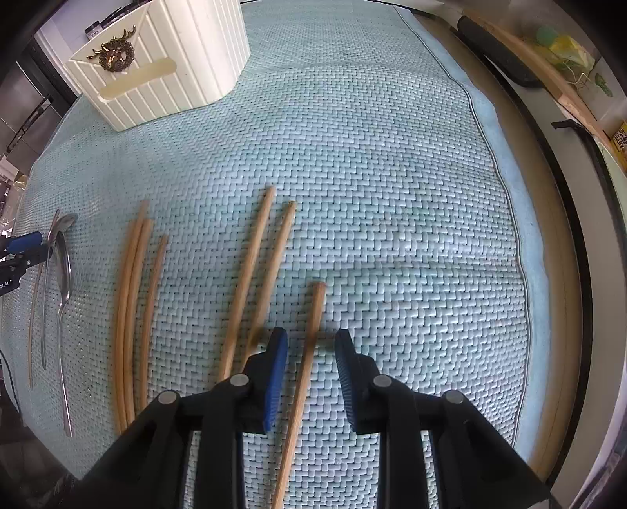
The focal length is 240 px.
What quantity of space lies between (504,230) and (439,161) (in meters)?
0.07

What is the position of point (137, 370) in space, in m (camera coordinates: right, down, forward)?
(-0.117, 0.068, 0.123)

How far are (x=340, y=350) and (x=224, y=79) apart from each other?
9.27 inches

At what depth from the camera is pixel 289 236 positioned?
0.14m

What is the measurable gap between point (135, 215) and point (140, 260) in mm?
42

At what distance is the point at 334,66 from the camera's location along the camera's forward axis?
0.593 ft

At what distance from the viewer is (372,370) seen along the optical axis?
0.08 m

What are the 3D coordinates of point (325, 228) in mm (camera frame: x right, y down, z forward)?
(10, -26, 142)

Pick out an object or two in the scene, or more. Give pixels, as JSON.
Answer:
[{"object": "spoons", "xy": [62, 274]}]

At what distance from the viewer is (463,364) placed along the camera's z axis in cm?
12.1

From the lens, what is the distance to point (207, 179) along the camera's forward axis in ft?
0.50

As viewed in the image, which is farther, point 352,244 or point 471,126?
point 471,126

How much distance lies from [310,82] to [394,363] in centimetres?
24.0

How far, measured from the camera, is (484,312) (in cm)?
12.8

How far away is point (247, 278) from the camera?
0.434 feet

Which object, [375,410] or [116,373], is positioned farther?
[116,373]

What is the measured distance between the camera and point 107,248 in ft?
0.47

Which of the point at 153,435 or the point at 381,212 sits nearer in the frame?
the point at 153,435
